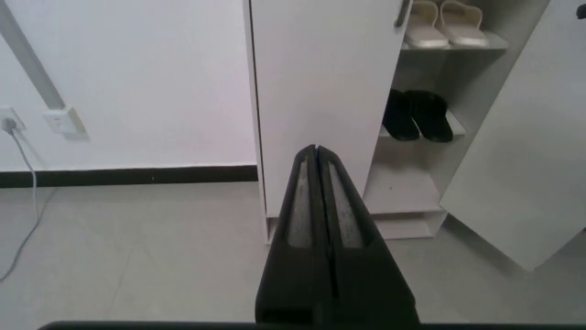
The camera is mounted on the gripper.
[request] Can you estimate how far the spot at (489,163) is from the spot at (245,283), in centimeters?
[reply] Estimated: 60.5 centimeters.
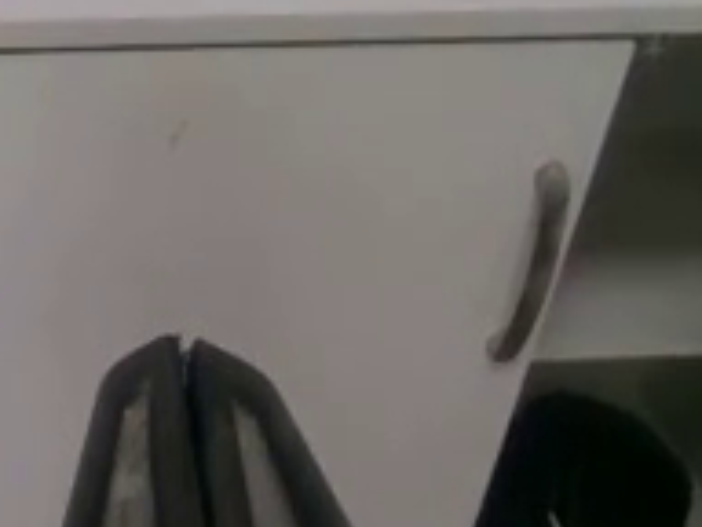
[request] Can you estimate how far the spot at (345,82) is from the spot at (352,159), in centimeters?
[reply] Estimated: 2.9 centimeters.
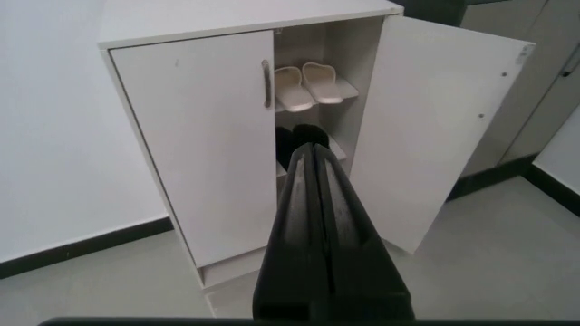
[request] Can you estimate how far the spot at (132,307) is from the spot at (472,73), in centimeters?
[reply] Estimated: 96.4 centimeters.
